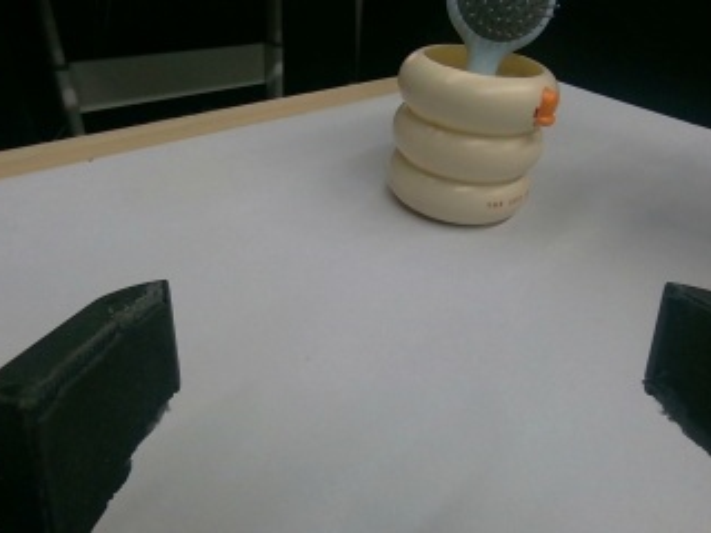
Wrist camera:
Estimate the camera's range to the surface at <387, 476>. 17.9 cm
Guess how far the surface at <498, 380> is from the lens. 22.2 cm
i need the depth for the cup located at <469, 134> 28.9 cm
Out of the surface at <289, 74> and the surface at <629, 396>, which is closer in? the surface at <629, 396>
Compute the norm of the vector from the surface at <245, 289> to the cup located at <469, 134>. 16.1 cm
Judging from the image, how far is the surface at <667, 207> from the surface at <629, 396>? 23.3 cm
Which is farther from the spot the photo was taken from, the surface at <667, 207> or the surface at <414, 94>? the surface at <667, 207>
Along the viewing direction, how far away is the surface at <245, 289>? 25.7 cm
